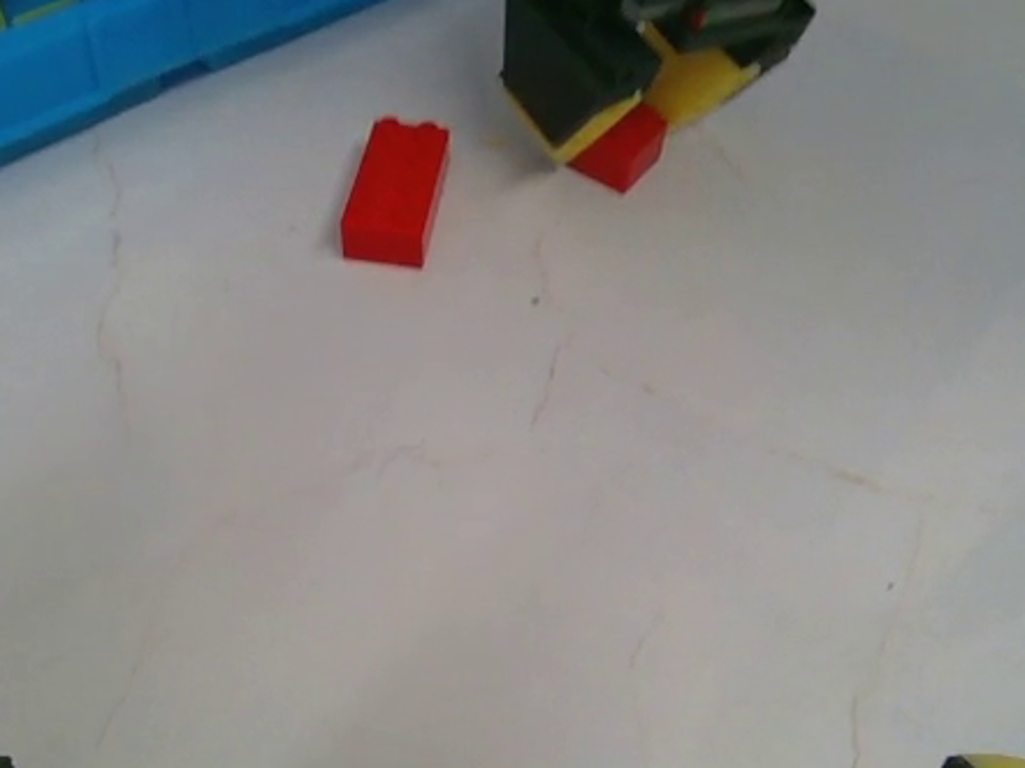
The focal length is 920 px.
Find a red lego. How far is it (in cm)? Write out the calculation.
Pixel: (400, 177)
Endpoints: (355, 182), (436, 201)
Size in the image = sqrt((436 - 355)^2 + (201 - 182)^2) = 83 px
Physical size ≈ 3.3 cm
Distance = focal length * physical size / size in the image = 920 * 3.3 / 83 = 36.6 cm
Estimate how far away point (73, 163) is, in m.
0.380
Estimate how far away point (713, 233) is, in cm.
36.9
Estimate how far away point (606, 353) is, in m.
0.332
